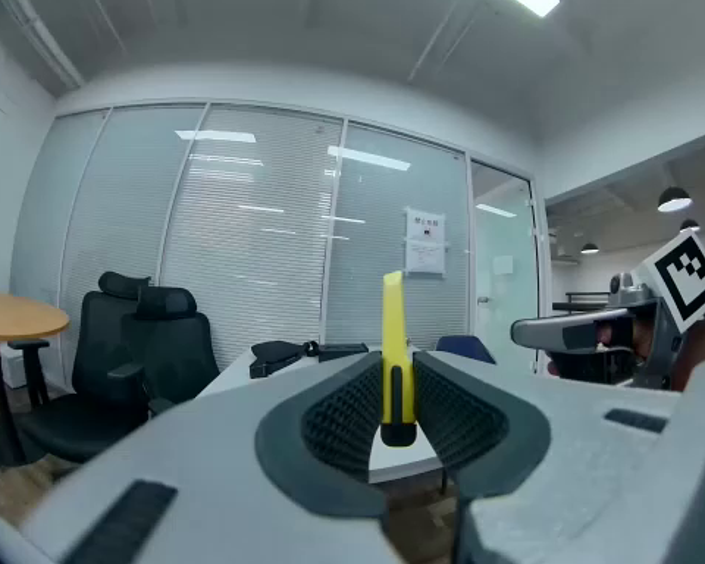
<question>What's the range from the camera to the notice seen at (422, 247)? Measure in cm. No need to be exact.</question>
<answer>Estimated at 146 centimetres.</answer>
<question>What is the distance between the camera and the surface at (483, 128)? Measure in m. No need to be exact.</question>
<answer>1.58 metres, roughly.</answer>
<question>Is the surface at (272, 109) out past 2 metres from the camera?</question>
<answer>Nope.</answer>
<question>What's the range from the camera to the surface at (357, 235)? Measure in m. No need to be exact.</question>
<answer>It's roughly 1.40 metres from the lens.</answer>
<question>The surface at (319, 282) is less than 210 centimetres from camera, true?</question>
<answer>Yep.</answer>
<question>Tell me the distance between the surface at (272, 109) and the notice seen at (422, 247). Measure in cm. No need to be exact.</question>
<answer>About 148 centimetres apart.</answer>
